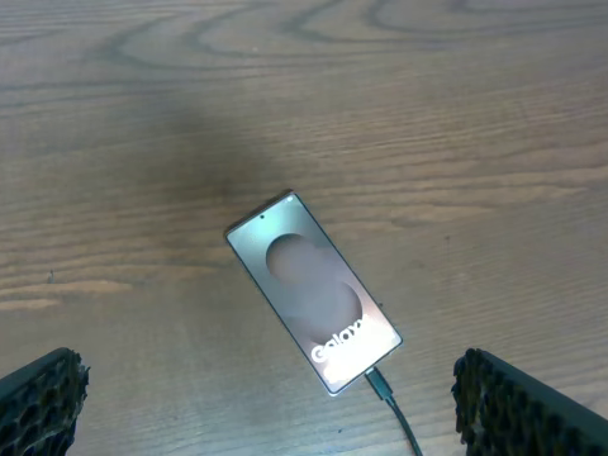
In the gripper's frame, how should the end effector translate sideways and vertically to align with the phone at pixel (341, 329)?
right by 57 mm, then down by 155 mm

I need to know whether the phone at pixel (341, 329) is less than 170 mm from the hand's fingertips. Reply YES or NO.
NO

